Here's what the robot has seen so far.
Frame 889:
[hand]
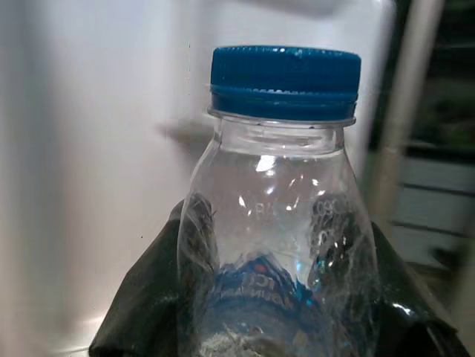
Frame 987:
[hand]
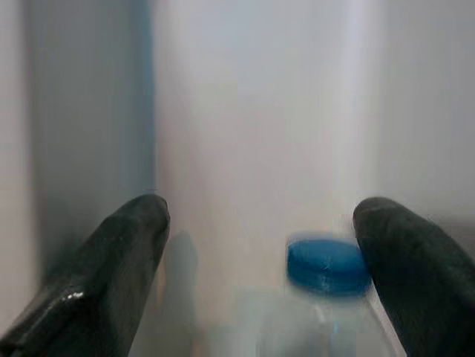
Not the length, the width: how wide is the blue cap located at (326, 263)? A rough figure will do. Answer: 24 mm
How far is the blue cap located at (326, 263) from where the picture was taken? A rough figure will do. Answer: 89 mm
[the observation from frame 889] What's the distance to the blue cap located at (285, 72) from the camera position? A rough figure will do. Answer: 57 mm
